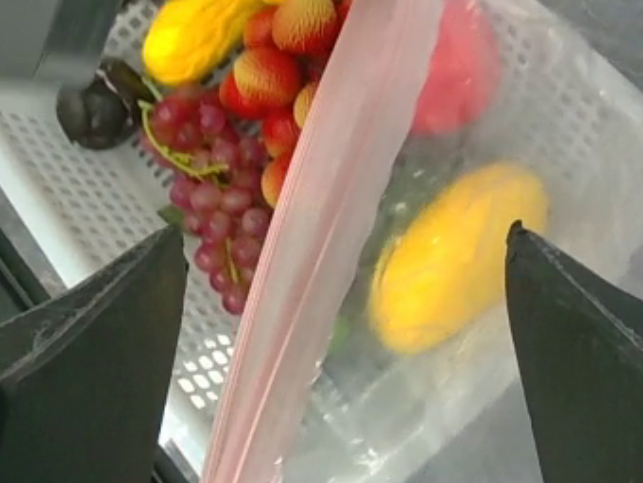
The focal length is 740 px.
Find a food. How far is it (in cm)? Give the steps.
Pixel: (439, 275)
Edge pixels: (377, 332), (540, 182)
Apparent size = √((540 − 377)² + (332 − 182)²) = 222 px
True size ≈ 11.6 cm
Distance from the camera = focal length × true size / apparent size = 740 × 11.6 / 222 = 38.7 cm
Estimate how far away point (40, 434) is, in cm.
7.9
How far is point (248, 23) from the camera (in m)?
0.458
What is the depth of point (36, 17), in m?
0.096
